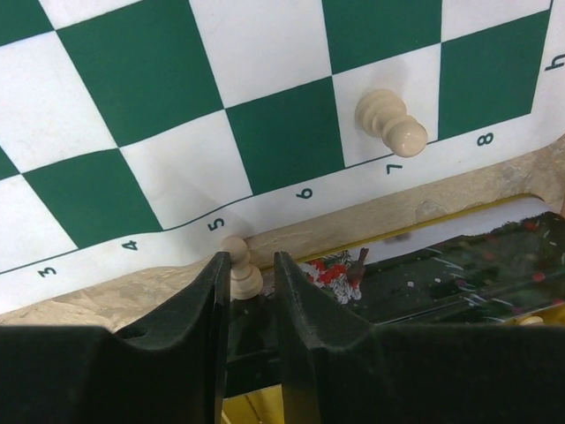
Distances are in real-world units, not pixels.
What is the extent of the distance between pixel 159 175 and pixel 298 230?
2.48 inches

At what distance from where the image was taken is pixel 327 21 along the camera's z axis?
11.7 centimetres

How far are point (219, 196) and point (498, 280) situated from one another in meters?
0.11

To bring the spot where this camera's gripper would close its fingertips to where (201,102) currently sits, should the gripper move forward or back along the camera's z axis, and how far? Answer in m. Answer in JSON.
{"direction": "back", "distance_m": 0.026}

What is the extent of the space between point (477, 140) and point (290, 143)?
0.07 metres

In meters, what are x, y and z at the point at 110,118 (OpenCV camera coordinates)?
(-0.055, -0.030, 0.120)

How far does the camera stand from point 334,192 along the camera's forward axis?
0.512 feet

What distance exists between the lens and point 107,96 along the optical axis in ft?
0.38

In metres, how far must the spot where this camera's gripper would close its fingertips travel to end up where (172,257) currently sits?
0.04

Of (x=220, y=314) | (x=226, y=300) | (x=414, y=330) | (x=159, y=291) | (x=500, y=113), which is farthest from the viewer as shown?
(x=159, y=291)

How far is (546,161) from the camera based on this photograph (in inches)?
6.78

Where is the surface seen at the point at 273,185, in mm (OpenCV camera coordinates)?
(-4, -10, 148)

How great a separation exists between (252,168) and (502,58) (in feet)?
0.31

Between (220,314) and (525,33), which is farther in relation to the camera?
(525,33)

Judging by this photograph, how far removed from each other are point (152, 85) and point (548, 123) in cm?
15.1

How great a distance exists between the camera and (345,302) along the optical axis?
15.4cm

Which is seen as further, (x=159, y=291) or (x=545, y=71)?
(x=159, y=291)

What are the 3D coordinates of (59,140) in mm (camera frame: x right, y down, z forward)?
(-73, -23, 120)

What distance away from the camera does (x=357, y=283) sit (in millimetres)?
161

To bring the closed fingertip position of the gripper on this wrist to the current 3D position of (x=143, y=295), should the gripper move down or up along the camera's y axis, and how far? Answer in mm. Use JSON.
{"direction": "down", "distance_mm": 21}

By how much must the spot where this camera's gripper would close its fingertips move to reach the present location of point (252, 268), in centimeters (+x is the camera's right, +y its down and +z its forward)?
(-0.1, 0.7, 1.6)

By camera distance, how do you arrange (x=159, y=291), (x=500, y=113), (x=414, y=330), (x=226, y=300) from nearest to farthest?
1. (x=414, y=330)
2. (x=226, y=300)
3. (x=500, y=113)
4. (x=159, y=291)

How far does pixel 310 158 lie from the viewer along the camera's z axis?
0.14m

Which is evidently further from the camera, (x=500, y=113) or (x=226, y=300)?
(x=500, y=113)

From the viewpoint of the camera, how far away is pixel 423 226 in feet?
0.58

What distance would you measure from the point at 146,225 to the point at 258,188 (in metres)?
0.05

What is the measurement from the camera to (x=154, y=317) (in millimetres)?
80
